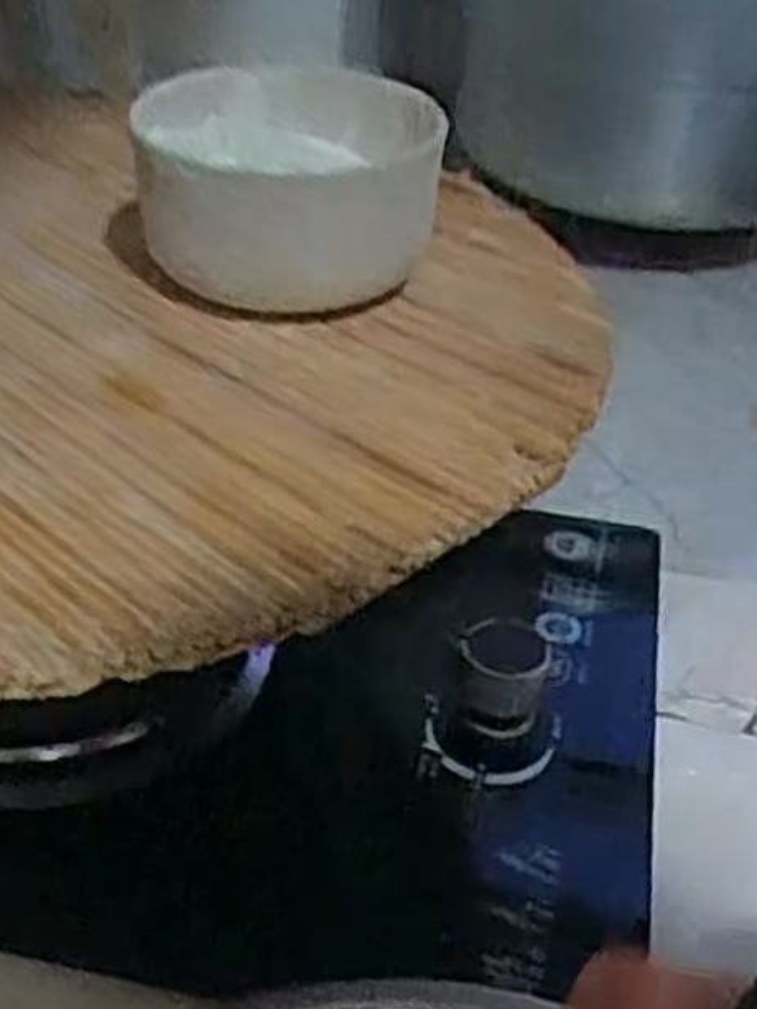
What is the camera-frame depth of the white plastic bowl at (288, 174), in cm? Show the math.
Edges: (137, 190), (438, 190)
Physical span parallel to the image plane ~ 10.9 cm
Apparent span = 438 - 137 = 301 px
Focal length ~ 1230 px
Distance from the camera = focal length * physical span / apparent span = 1230 * 10.9 / 301 = 44.5 cm
